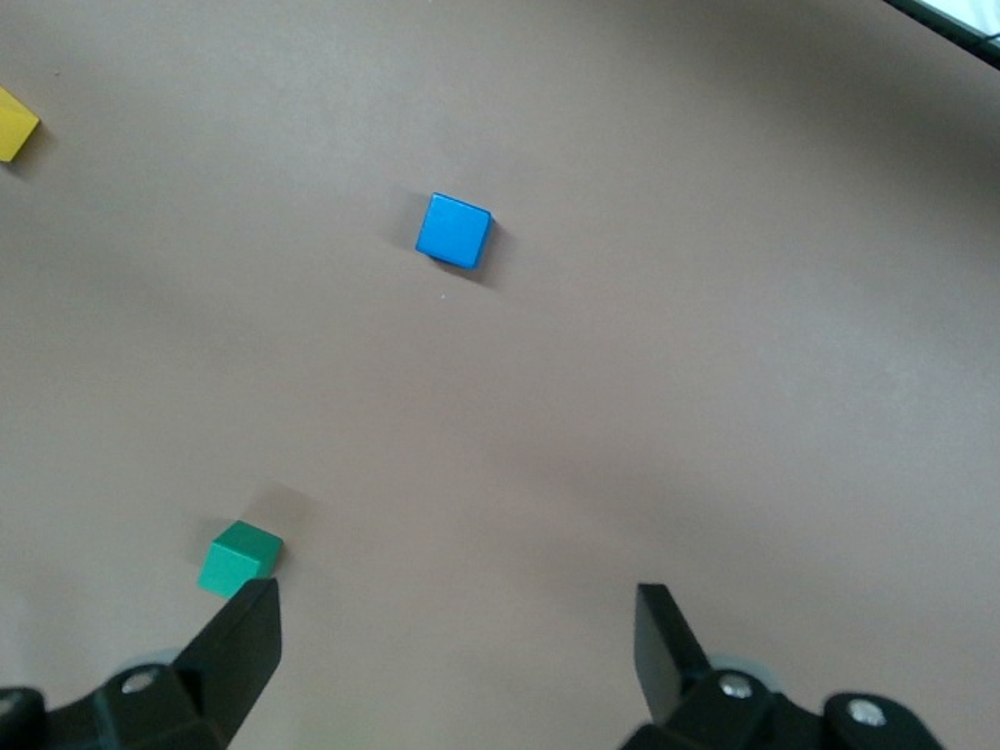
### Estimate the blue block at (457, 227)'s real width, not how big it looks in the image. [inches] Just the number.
2.1

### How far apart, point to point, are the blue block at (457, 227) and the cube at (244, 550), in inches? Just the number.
13.4

